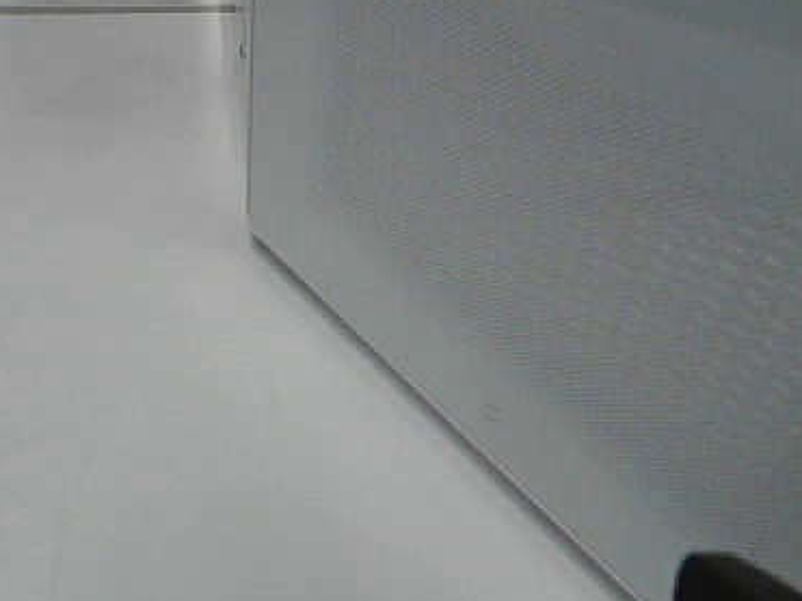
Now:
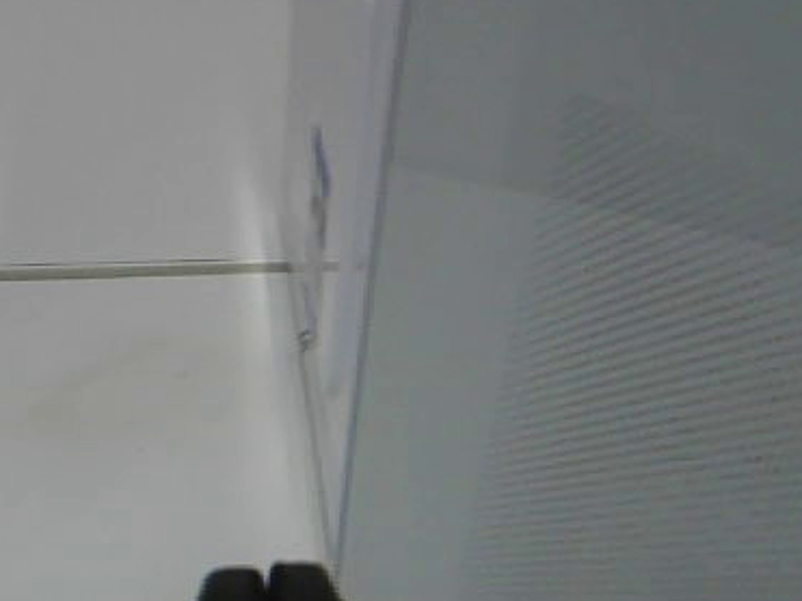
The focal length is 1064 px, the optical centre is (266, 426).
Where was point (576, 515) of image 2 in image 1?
[350, 95]
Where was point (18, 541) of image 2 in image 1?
[50, 178]
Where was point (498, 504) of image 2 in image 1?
[319, 99]
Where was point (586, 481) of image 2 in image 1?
[352, 72]
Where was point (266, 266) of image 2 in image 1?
[221, 8]
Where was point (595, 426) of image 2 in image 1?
[353, 40]
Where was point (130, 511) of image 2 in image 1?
[122, 162]
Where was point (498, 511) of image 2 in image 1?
[319, 103]
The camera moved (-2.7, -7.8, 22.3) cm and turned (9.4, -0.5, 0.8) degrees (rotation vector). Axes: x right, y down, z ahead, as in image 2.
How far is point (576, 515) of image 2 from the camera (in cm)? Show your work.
In image 1: (350, 95)
Lens distortion: small
Corrected for the turn = (350, 95) rotated by (-9.4, 0.5, -0.8) degrees = (353, 277)
Parallax in y = 277 - 515 = -238 px
Pixels from centre = 277 - 426 = -149 px
Depth = (focal length * move down - pixels from centre * move ahead) / parallax = (1064 * (-7.8) - (-149) * 22.3) / (-238) = (-8299.2 - (-3322.7)) / (-238) = -4976.5 / (-238) = 20.9 cm
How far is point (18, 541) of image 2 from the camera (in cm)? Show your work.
In image 1: (50, 178)
Lens distortion: small
Corrected for the turn = (50, 178) rotated by (-9.4, 0.5, -0.8) degrees = (63, 360)
Parallax in y = 360 - 541 = -181 px
Pixels from centre = 360 - 426 = -66 px
Depth = (focal length * move down - pixels from centre * move ahead) / parallax = (1064 * (-7.8) - (-66) * 22.3) / (-181) = (-8299.2 - (-1471.8)) / (-181) = -6827.4 / (-181) = 37.7 cm
